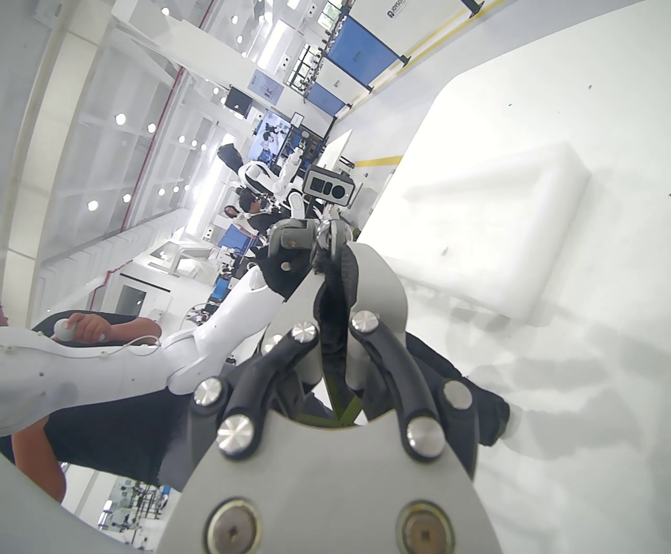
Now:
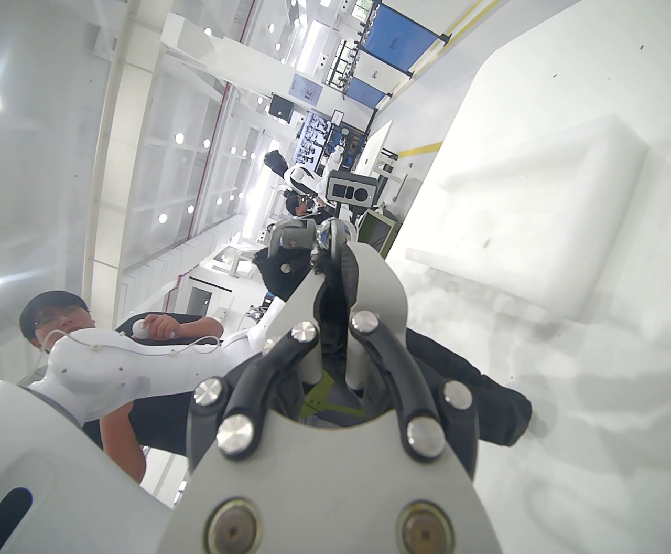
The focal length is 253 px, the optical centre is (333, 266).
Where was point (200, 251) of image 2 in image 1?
[135, 245]
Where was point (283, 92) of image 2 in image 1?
[242, 85]
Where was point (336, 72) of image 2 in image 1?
[298, 75]
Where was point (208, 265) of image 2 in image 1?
[144, 262]
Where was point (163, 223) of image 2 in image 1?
[92, 211]
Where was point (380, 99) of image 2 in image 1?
[340, 108]
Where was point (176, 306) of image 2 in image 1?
[103, 305]
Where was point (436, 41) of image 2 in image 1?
[396, 61]
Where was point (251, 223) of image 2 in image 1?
[197, 219]
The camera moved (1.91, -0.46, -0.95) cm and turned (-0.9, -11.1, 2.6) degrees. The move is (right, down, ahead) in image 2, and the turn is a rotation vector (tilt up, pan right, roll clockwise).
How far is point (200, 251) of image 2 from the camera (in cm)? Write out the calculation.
Same point in image 1: (135, 245)
Lens distortion: too large to triangulate
Depth by eye ≈ 548.9 cm
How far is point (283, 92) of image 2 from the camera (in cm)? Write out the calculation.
Same point in image 1: (242, 85)
Lens distortion: small
Without the rotation = (242, 85) rotated by (0.9, 11.1, -2.6) degrees = (286, 92)
Disparity in x = 286 − 283 = 3 px, too small to triangulate
Depth by eye ≈ 408.8 cm
